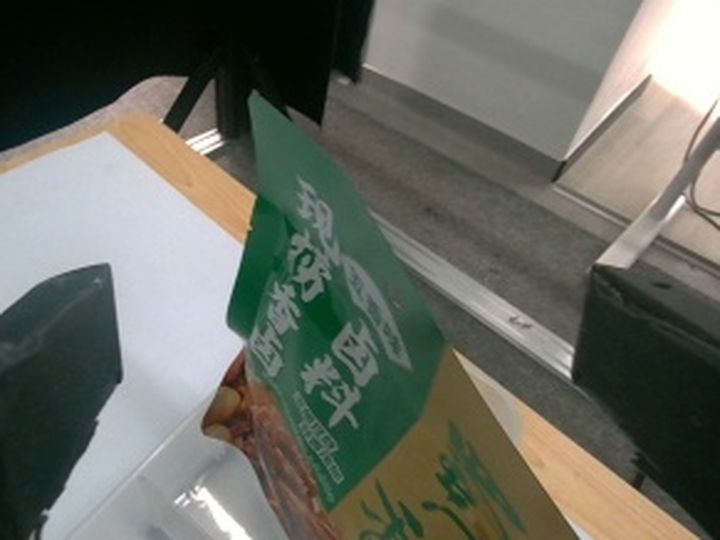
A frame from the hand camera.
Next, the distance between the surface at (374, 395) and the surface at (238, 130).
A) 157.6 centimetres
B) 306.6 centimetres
A
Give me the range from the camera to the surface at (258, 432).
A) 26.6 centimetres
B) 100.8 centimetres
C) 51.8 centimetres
A
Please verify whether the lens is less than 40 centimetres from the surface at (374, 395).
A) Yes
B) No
A
